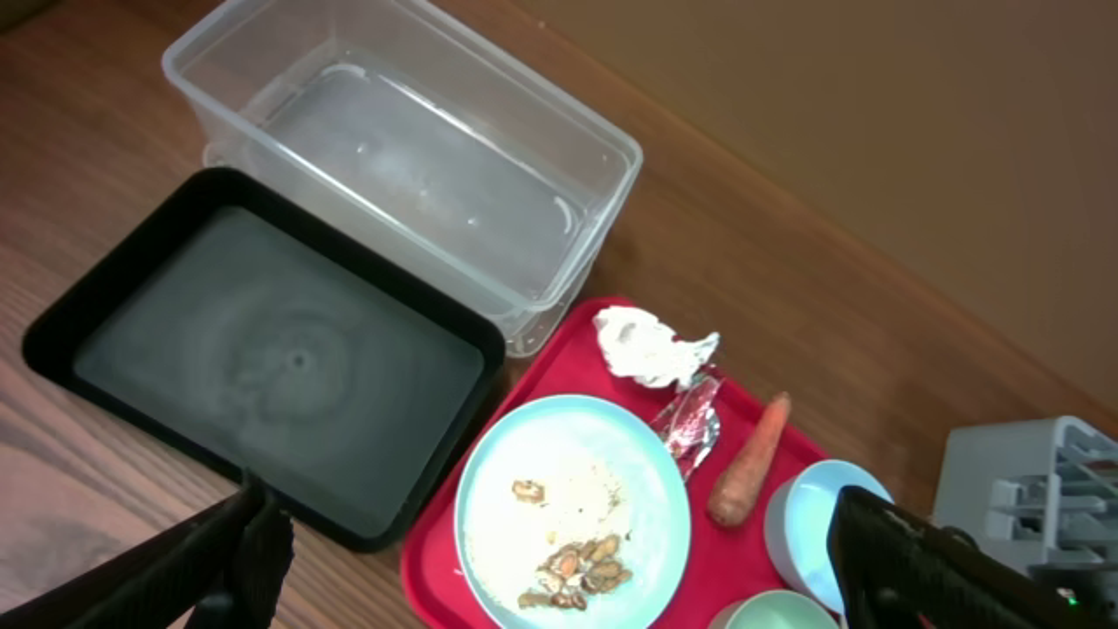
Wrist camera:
Input: If the photo were rotated a quarter turn clockwise, would the black tray at <241, 332> end up nearer the top or bottom?
[1] top
[2] bottom
Output: 1
Input: The black tray at <241, 332> would end up on which side, right or left, if the picture were turned through 180°?
[1] right
[2] left
Output: 1
Input: Of the two upright gridlines in a rule-of-thirds overlay, which one, right or left, is closer to the red serving tray at <731, 573>?
[1] left
[2] right
Output: 2
